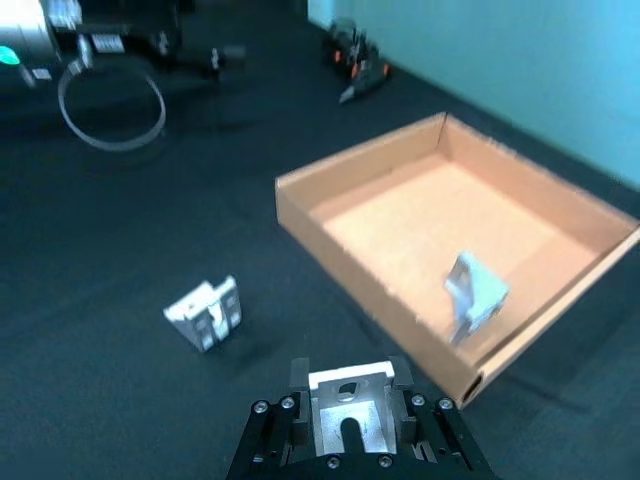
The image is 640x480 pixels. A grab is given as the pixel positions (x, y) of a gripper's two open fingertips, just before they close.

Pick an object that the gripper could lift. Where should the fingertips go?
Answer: [[430, 290], [512, 319]]

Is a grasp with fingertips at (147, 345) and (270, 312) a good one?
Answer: Yes

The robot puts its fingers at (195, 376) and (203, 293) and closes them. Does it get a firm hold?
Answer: Yes

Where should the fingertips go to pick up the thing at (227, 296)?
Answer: [[161, 369], [251, 280]]

